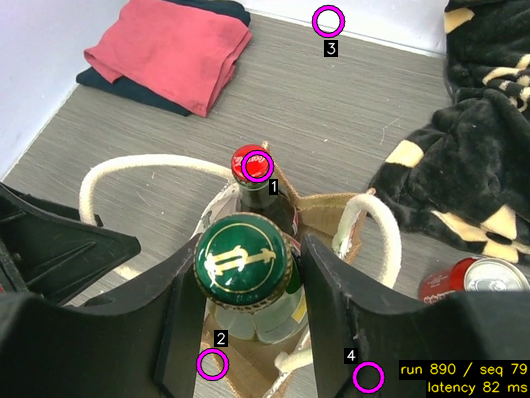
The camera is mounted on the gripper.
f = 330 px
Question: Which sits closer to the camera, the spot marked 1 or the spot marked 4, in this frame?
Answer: spot marked 4

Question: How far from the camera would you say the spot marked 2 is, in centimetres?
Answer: 39.8

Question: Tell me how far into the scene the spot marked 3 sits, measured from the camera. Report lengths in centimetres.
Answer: 57.2

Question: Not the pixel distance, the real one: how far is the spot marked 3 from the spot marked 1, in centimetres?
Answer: 48.1

